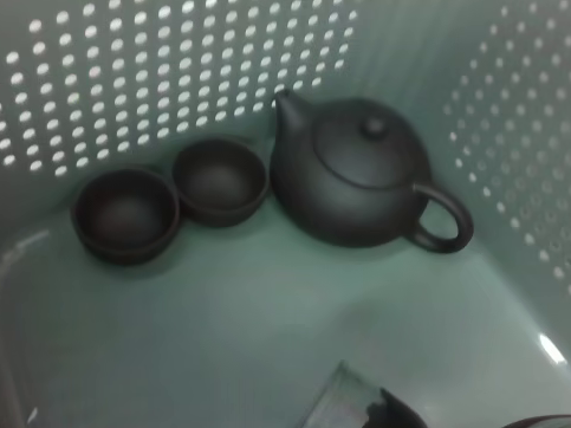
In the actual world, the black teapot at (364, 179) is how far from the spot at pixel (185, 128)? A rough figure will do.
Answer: 9 cm.
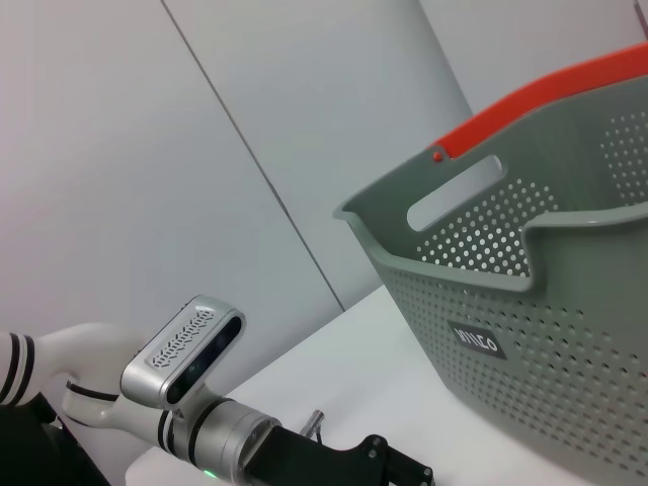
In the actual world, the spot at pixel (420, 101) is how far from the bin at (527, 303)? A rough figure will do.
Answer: 68 cm.
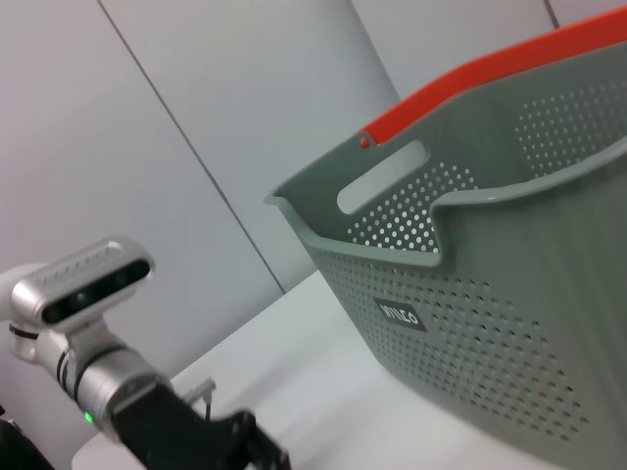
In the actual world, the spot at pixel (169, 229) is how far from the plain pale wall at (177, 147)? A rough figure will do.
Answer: 12 cm.
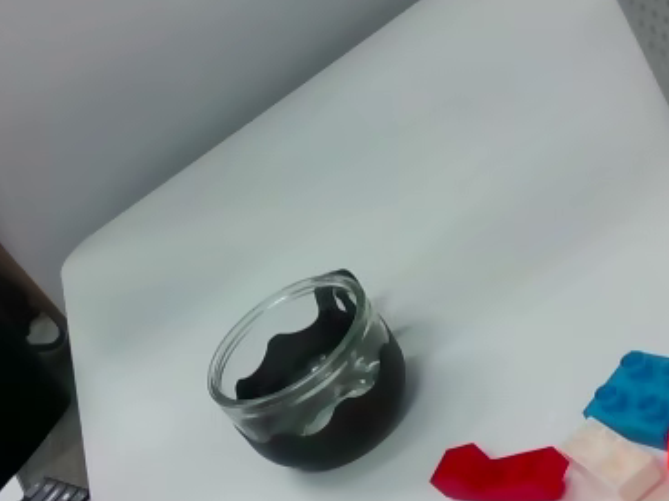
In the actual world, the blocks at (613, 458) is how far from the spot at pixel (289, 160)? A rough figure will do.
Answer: 39 cm.
